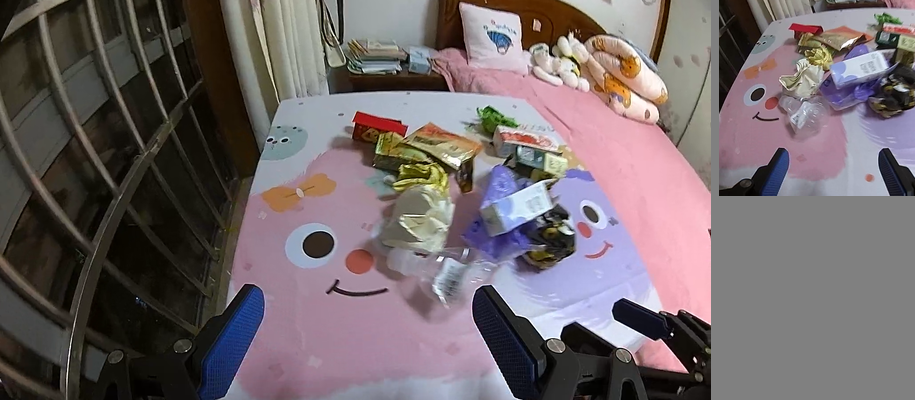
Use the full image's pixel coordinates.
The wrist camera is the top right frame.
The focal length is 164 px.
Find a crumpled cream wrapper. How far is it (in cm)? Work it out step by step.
Pixel: (803, 79)
Edges: (786, 95), (818, 66)
Size in pixels = √((818 − 786)² + (95 − 66)²) = 43 px
True size ≈ 8.9 cm
Depth = focal length × true size / size in pixels = 164 × 8.9 / 43 = 33.9 cm
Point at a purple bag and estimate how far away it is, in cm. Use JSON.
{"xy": [847, 96], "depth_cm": 28.6}
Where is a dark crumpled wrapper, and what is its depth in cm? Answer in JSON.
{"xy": [897, 95], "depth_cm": 26.2}
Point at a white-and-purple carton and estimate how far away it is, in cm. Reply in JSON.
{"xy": [861, 68], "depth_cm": 26.2}
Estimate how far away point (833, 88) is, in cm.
28.5
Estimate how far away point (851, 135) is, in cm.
28.9
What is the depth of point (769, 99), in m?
0.371
